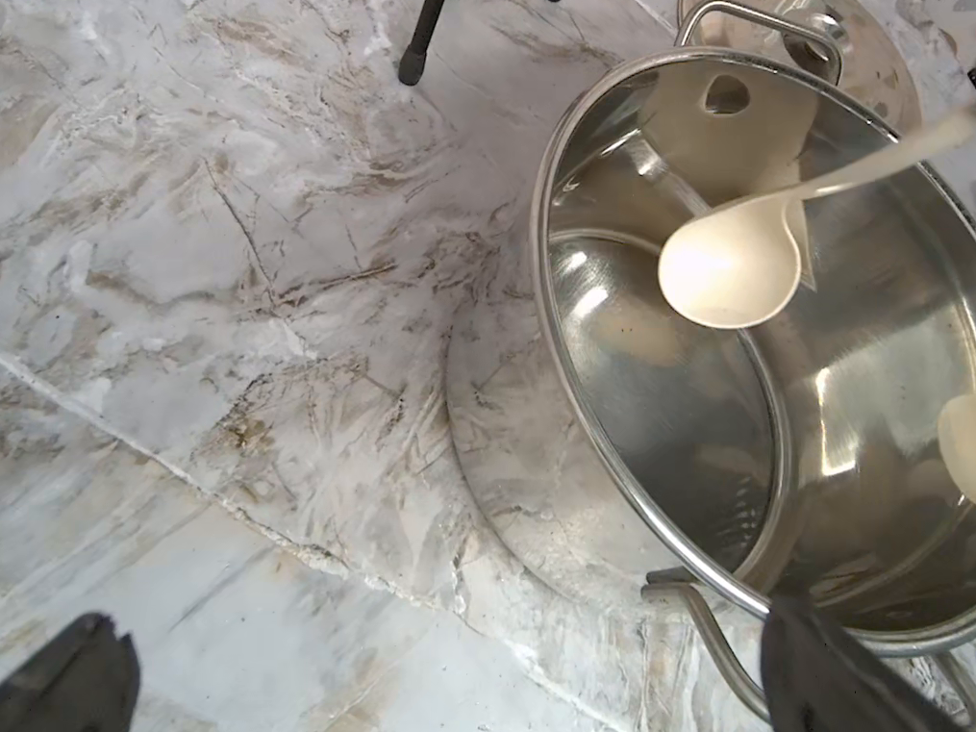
> Check whether the spoon at <732, 253> lies right of the TCP.
Options: No | Yes
Yes
> Measure the gap from the fingertips to the pot at <681, 461>.
Options: 36.5 cm | 17.0 cm | 7.9 cm | 78.7 cm
36.5 cm
> After going 30 cm forward, am I still short of the spoon at <732, 253>?
Options: Yes | No
No
